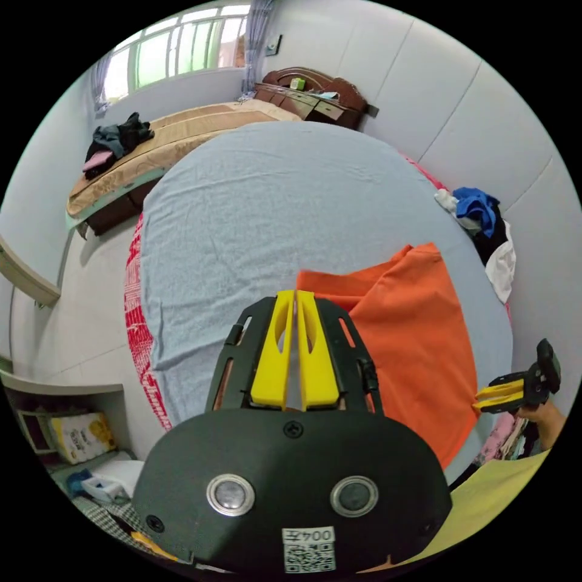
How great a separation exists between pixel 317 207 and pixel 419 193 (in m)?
0.530

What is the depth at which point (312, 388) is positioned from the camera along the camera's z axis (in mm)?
64

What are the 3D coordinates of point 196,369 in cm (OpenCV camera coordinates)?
(-13.1, 9.6, 19.0)

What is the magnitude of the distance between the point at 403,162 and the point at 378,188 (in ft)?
1.765

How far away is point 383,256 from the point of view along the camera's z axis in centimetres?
31.9

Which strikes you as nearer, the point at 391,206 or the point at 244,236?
the point at 244,236

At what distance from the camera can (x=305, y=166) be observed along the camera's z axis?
1.281 ft

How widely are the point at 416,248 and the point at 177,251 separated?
1.535ft

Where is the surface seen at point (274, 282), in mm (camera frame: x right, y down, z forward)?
(-32, -20, 253)

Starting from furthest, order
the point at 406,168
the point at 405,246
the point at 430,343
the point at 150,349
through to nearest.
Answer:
the point at 406,168 → the point at 405,246 → the point at 430,343 → the point at 150,349

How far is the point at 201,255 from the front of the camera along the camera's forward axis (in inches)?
9.69

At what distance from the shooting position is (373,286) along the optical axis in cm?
26.1

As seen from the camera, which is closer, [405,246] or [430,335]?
[430,335]

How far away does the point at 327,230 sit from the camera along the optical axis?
1.024 feet

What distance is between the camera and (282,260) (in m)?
0.270

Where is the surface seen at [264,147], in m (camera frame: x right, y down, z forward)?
(-0.098, -0.461, 0.405)

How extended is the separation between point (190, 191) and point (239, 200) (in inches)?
4.88

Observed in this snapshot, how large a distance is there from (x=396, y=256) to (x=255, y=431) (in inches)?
14.45

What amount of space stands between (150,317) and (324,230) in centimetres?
33.2

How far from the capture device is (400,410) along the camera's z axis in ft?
0.649

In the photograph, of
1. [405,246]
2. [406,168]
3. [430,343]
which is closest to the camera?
[430,343]

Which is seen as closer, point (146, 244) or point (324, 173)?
point (146, 244)

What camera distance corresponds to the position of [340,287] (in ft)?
0.842
